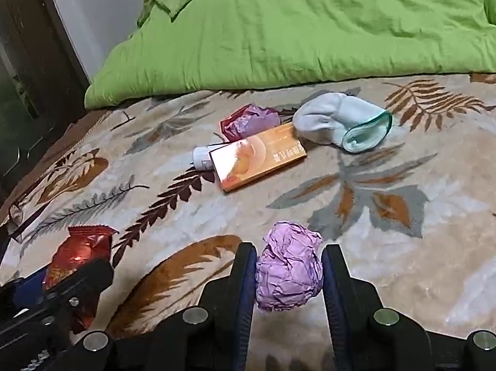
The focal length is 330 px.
### how long the orange box located at (x=242, y=161) in real life
(Unit: centimetres)
9.5

### Where along the depth axis is the orange box located at (x=242, y=161), counting from the camera, in centimetres?
35.8

### will need to grip the orange box located at (x=242, y=161), how wide is it
(Unit: centimetres)
4.5

### From where this photo was taken, how far away is the lilac paper ball located at (x=290, y=277), in centimetres?
11.4

